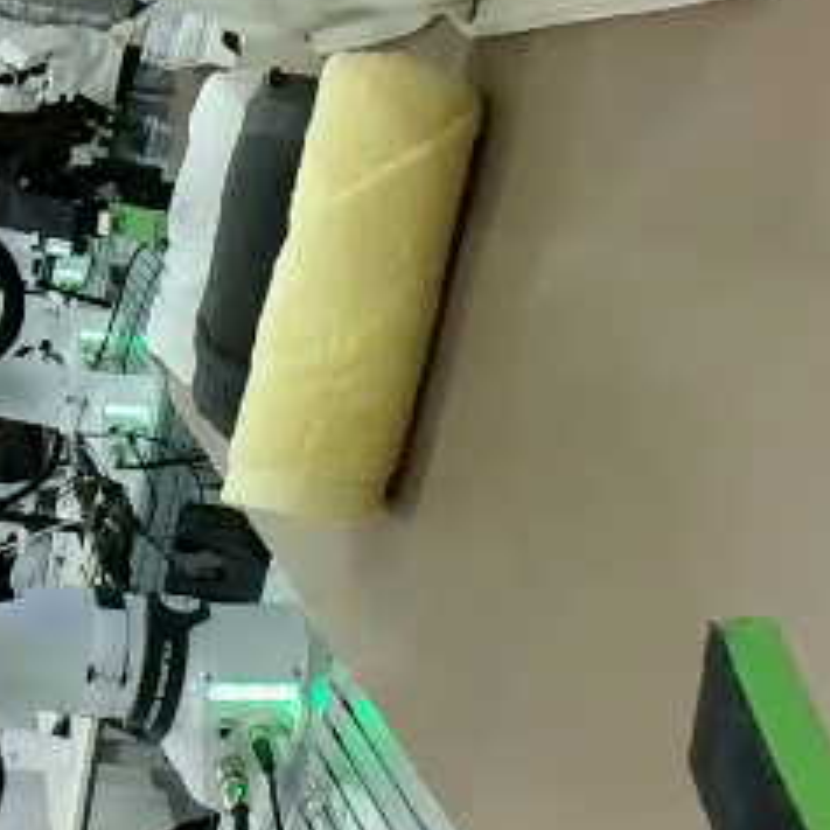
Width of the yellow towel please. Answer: 2.9 in
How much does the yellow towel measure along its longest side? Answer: 8.2 in
